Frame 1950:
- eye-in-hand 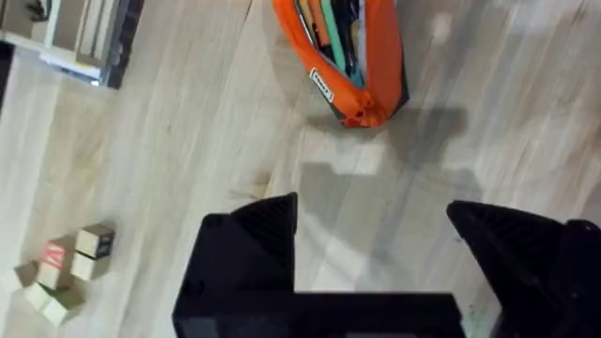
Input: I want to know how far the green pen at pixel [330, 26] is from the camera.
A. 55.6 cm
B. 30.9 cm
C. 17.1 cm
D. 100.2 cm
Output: B
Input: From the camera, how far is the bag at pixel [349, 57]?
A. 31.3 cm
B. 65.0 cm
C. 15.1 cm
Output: A
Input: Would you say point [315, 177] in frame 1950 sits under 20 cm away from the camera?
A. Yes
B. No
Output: B
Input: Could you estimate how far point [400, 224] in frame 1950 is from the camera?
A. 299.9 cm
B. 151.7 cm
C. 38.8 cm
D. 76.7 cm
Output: C
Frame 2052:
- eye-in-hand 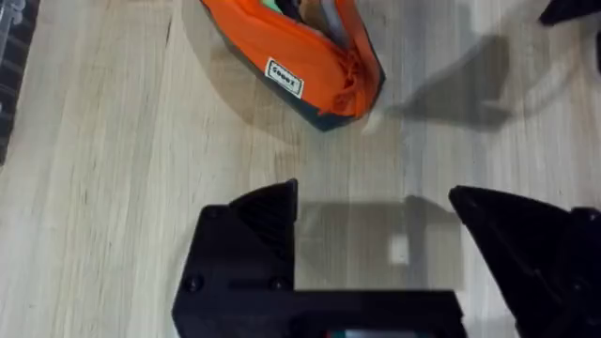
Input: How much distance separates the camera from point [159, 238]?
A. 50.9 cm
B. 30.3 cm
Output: B
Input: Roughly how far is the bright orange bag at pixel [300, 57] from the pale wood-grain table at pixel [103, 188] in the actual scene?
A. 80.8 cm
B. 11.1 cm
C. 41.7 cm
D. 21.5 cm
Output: D
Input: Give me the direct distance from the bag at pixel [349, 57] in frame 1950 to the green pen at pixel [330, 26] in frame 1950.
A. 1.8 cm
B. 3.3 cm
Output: B
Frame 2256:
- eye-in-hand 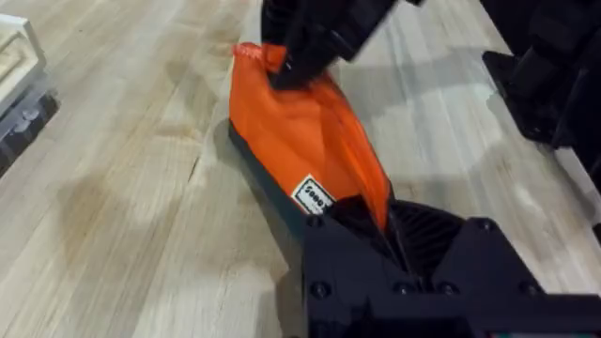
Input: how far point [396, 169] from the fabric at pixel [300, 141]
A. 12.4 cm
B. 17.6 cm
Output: B
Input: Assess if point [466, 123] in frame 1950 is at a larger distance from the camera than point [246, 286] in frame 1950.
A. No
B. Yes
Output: B
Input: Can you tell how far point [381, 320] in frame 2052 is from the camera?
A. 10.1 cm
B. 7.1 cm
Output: A
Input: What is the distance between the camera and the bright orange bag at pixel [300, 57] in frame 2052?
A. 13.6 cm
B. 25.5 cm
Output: B
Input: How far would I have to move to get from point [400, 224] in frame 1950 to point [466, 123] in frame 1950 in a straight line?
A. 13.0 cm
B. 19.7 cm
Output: A
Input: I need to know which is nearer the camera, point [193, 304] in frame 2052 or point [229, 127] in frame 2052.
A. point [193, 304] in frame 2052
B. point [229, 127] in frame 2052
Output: A
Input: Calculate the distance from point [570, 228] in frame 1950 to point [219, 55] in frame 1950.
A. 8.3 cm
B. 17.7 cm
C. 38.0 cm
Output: C
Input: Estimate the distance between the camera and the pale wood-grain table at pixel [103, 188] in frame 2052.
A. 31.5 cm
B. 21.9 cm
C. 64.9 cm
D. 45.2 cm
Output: A
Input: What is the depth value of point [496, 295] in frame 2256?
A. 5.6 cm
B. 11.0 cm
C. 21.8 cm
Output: B
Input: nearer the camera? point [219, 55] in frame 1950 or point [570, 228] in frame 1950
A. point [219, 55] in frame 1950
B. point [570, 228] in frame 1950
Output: B
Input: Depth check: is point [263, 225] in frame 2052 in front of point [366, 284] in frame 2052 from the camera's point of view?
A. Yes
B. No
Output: A
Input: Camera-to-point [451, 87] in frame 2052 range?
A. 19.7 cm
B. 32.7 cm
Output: B
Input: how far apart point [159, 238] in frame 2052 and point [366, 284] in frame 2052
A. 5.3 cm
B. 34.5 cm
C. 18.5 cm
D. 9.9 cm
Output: C
